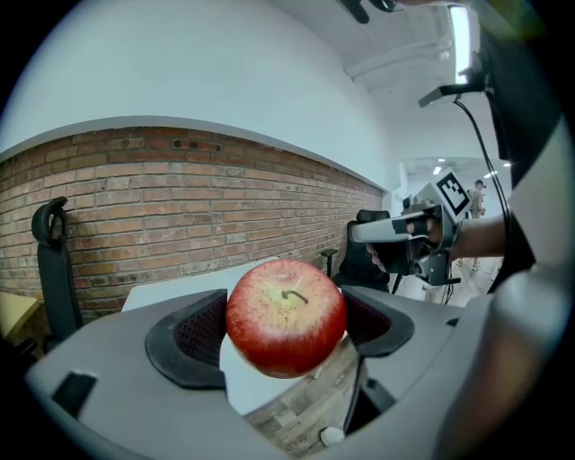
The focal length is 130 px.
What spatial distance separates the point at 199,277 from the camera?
55.7 centimetres

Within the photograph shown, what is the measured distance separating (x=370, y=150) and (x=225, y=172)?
176.6 cm

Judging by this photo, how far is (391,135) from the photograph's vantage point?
210.4cm

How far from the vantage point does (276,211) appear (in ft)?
2.694

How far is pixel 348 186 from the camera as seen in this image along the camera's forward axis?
54.23 inches

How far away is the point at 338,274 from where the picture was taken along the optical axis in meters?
1.220

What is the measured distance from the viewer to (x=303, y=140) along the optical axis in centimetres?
71.5

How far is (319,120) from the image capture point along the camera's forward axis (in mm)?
783

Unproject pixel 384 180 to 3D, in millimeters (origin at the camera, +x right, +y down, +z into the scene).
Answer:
(1624, -800, 1929)

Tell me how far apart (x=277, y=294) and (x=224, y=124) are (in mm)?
637

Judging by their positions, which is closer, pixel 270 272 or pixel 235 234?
pixel 270 272

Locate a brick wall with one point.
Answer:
(135,207)

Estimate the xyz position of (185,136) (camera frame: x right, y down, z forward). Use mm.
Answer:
(-453, -408, 449)

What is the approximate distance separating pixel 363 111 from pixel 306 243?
1.826 m

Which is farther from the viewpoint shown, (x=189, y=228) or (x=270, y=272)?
(x=189, y=228)

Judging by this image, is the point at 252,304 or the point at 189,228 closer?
the point at 252,304

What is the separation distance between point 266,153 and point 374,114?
2.231m

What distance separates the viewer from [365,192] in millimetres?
1739
